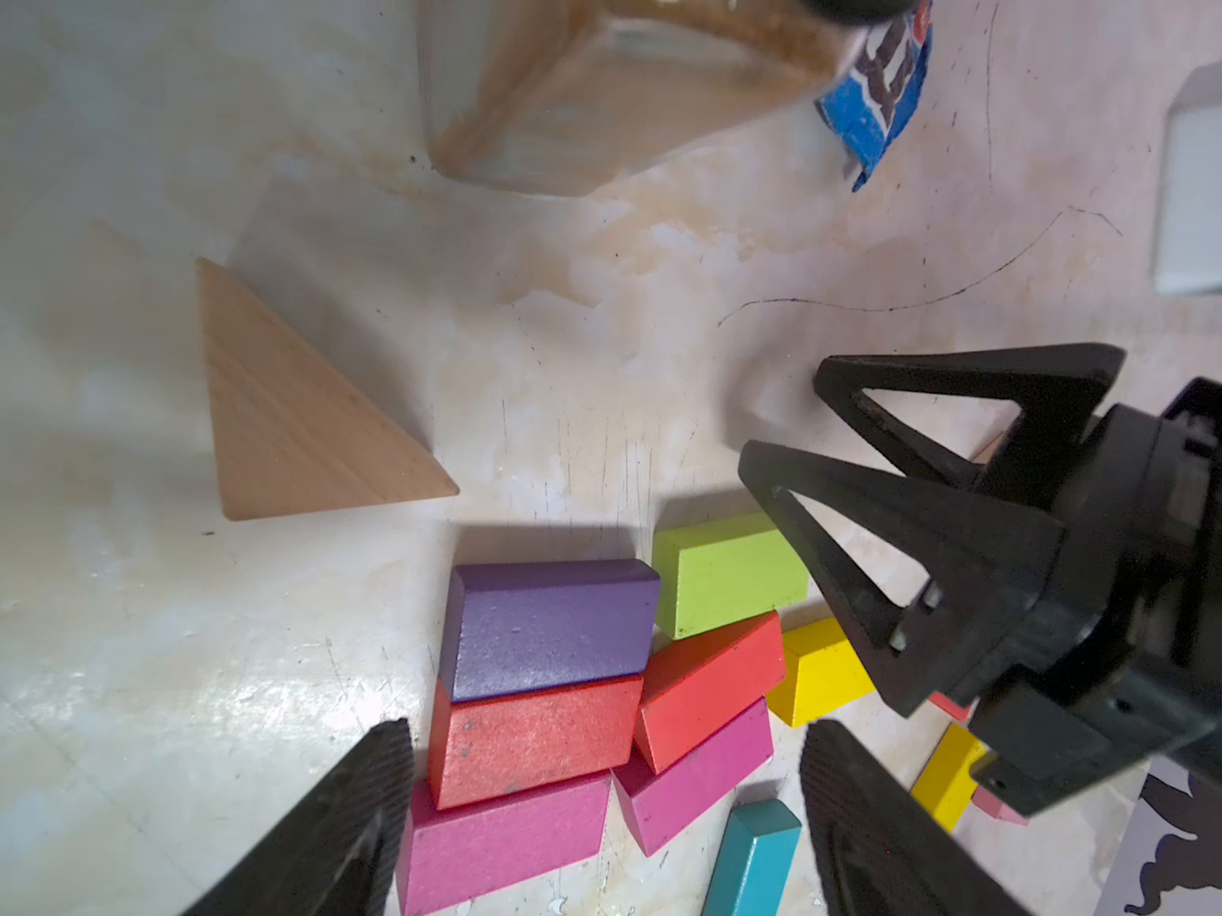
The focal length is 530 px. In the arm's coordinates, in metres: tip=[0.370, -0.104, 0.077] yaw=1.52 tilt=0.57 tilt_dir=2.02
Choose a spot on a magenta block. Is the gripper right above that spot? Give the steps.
Magenta block: at (665, 798)
Spot straight below the gripper: (503, 625)
Error right in the image ≈ 0.055 m
Error up in the image ≈ -0.076 m
Image right, in the arm's axes = (cos(yaw), sin(yaw)) = (cos(1.52), sin(1.52)) = (0.051, 0.999)
Image up, in the arm's axes = (-sin(yaw), cos(yaw)) = (-0.999, 0.051)
Move = error right * image right + error up * image up = 0.055 * (0.051, 0.999) + (-0.076) * (-0.999, 0.051) = (0.079, 0.051) m
Goal = tip + move = (0.370, -0.104) + (0.079, 0.051) = (0.449, -0.053) m
Distance to move = sqrt(0.079^2 + 0.051^2) = 0.094 m
Lined up (within 0.02 m)? 0.094 >= 0.02, so no
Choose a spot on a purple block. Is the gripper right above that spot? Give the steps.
Purple block: at (544, 623)
Spot straight below the gripper: (503, 625)
Error right in the image ≈ 0.011 m
Error up in the image ≈ -0.002 m
Image right, in the arm's axes = (cos(yaw), sin(yaw)) = (cos(1.52), sin(1.52)) = (0.051, 0.999)
Image up, in the arm's axes = (-sin(yaw), cos(yaw)) = (-0.999, 0.051)
Move = error right * image right + error up * image up = 0.011 * (0.051, 0.999) + (-0.002) * (-0.999, 0.051) = (0.003, 0.011) m
Goal = tip + move = (0.370, -0.104) + (0.003, 0.011) = (0.373, -0.093) m
Distance to move = sqrt(0.003^2 + 0.011^2) = 0.011 m
Lined up (within 0.02 m)? 0.011 < 0.02, so yes
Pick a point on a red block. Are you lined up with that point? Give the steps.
Red block: at (718, 669)
Spot straight below the gripper: (503, 625)
Error right in the image ≈ 0.075 m
Error up in the image ≈ -0.035 m
Image right, in the arm's axes = (cos(yaw), sin(yaw)) = (cos(1.52), sin(1.52)) = (0.051, 0.999)
Image up, in the arm's axes = (-sin(yaw), cos(yaw)) = (-0.999, 0.051)
Move = error right * image right + error up * image up = 0.075 * (0.051, 0.999) + (-0.035) * (-0.999, 0.051) = (0.039, 0.073) m
Goal = tip + move = (0.370, -0.104) + (0.039, 0.073) = (0.409, -0.031) m
Distance to move = sqrt(0.039^2 + 0.073^2) = 0.083 m
Lined up (within 0.02 m)? 0.083 >= 0.02, so no
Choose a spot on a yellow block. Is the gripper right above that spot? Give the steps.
Yellow block: at (828, 680)
Spot straight below the gripper: (503, 625)
Error right in the image ≈ 0.134 m
Error up in the image ≈ -0.058 m
Image right, in the arm's axes = (cos(yaw), sin(yaw)) = (cos(1.52), sin(1.52)) = (0.051, 0.999)
Image up, in the arm's axes = (-sin(yaw), cos(yaw)) = (-0.999, 0.051)
Move = error right * image right + error up * image up = 0.134 * (0.051, 0.999) + (-0.058) * (-0.999, 0.051) = (0.065, 0.131) m
Goal = tip + move = (0.370, -0.104) + (0.065, 0.131) = (0.435, 0.027) m
Distance to move = sqrt(0.065^2 + 0.131^2) = 0.146 m
Lined up (within 0.02 m)? 0.146 >= 0.02, so no
